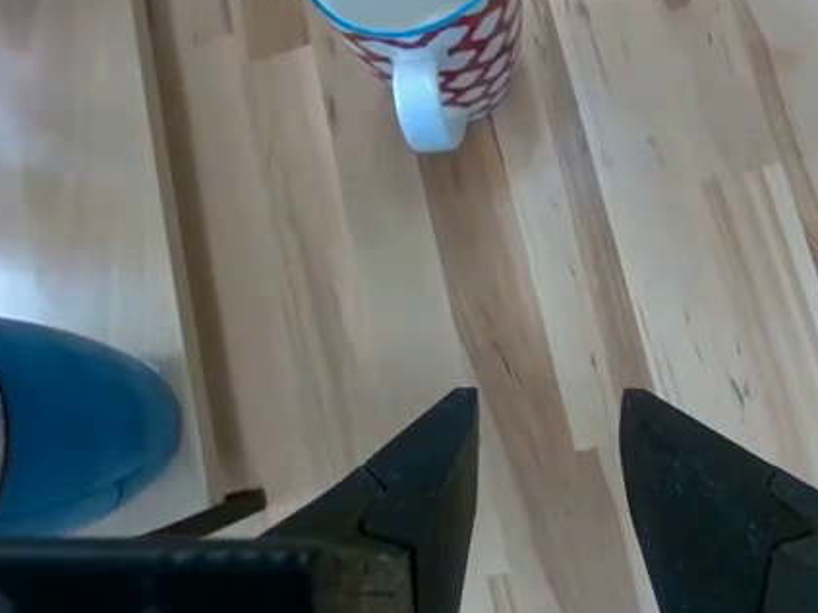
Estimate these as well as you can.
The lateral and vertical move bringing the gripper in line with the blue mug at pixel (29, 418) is 155 millimetres left and 41 millimetres down.
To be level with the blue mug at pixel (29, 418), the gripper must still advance 70 millimetres.
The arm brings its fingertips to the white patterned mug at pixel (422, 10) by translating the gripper 39 millimetres left, 80 millimetres up and 152 millimetres forward.
